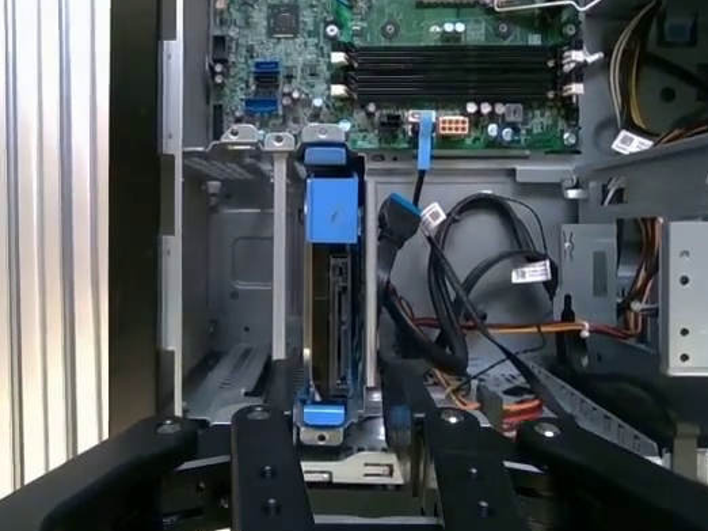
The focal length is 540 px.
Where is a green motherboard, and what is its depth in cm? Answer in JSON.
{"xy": [362, 29], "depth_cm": 36.2}
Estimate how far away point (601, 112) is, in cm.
36.5
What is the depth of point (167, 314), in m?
0.214
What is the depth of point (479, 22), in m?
0.359
